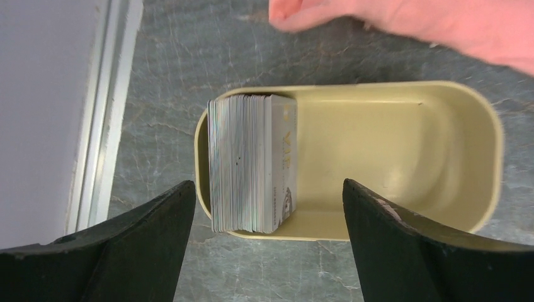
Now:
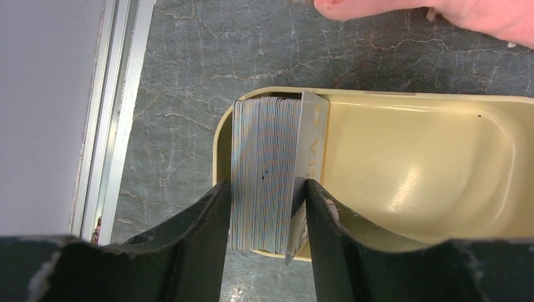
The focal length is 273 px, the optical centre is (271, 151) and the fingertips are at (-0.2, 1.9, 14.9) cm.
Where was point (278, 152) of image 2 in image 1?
[248, 140]
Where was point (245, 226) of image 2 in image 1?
[224, 210]
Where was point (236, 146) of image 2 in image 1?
[212, 139]
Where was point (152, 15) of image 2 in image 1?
[136, 40]
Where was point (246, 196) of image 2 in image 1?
[223, 182]
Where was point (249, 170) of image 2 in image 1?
[224, 158]
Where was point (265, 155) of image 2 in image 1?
[237, 143]
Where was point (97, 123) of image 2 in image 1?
[89, 139]
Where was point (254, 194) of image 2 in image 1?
[230, 179]
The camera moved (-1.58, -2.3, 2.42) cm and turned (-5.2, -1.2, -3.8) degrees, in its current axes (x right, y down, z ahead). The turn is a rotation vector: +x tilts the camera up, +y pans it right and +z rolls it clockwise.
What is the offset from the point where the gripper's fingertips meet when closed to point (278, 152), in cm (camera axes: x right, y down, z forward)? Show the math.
In image 1: (248, 140)
Lens distortion: small
Without the rotation = (248, 140) rotated by (5.2, 1.2, 3.8) degrees = (255, 114)
Disparity in y = 114 - 152 = -38 px
Pixels from centre = 114 - 151 = -37 px
Depth = (focal length * move down - pixels from centre * move ahead) / disparity = (273 * (-2.3) - (-37) * 2.42) / (-38) = (-627.9 - (-89.54)) / (-38) = -538.36 / (-38) = 14.2 cm
Right of the camera = (x - centre x) * depth / focal length = (278 - 271) * 14.2 / 273 = 0.4 cm
Down from the camera = (y - centre y) * depth / focal length = (152 - 151) * 14.2 / 273 = 0.1 cm
Offset = (right, down, depth) - fingertips = (0.4, 0.1, 14.2) - (-0.2, 1.9, 14.9) = (0.6, -1.8, -0.7) cm
Between the fingers? maybe
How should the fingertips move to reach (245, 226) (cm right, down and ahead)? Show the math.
In image 1: (224, 210)
Lens distortion: small
Without the rotation = (224, 210) rotated by (5.2, 1.2, 3.8) degrees = (228, 181)
Disparity in y = 181 - 226 = -45 px
Pixels from centre = 181 - 151 = 30 px
Depth = (focal length * move down - pixels from centre * move ahead) / disparity = (273 * (-2.3) - 30 * 2.42) / (-45) = (-627.9 - 72.6) / (-45) = -700.5 / (-45) = 15.6 cm
Right of the camera = (x - centre x) * depth / focal length = (245 - 271) * 15.6 / 273 = -1.5 cm
Down from the camera = (y - centre y) * depth / focal length = (226 - 151) * 15.6 / 273 = 4.3 cm
Offset = (right, down, depth) - fingertips = (-1.5, 4.3, 15.6) - (-0.2, 1.9, 14.9) = (-1.3, 2.4, 0.7) cm
Between the fingers? no
